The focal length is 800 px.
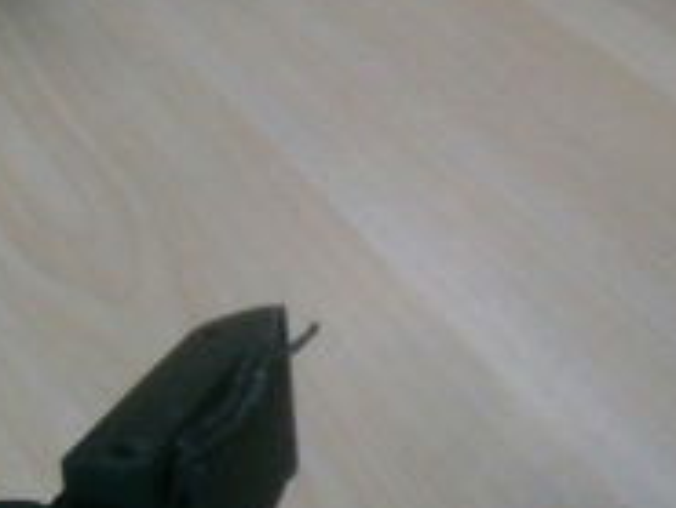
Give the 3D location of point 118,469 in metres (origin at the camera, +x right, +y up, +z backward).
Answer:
(-0.015, -0.015, -0.059)

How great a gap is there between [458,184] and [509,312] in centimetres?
3.7

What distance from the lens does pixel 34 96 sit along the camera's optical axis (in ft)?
0.752

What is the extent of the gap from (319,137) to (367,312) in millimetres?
53

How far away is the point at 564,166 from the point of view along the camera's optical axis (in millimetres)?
178

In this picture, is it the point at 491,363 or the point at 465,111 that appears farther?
the point at 465,111

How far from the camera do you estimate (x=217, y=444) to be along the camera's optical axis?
62 millimetres

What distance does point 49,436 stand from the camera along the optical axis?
0.166 metres

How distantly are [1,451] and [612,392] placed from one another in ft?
0.389

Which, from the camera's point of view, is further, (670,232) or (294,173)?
(294,173)

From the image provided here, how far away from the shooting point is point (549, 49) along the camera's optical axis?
20.1 centimetres

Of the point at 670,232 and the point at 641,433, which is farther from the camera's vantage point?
the point at 670,232

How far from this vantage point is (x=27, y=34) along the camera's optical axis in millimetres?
246

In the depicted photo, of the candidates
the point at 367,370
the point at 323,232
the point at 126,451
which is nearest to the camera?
the point at 126,451

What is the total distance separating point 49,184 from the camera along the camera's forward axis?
0.208 metres

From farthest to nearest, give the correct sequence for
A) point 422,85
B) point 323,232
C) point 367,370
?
point 422,85, point 323,232, point 367,370

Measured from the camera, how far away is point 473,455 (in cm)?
14.3

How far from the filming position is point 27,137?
0.220 meters

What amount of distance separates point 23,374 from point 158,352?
2.8 cm

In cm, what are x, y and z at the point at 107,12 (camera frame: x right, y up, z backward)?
(-6.3, 6.8, -24.5)

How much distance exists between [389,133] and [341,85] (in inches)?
0.86

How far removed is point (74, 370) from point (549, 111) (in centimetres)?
12.0

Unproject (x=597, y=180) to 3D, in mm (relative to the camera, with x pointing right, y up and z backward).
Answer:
(59, 17, -174)
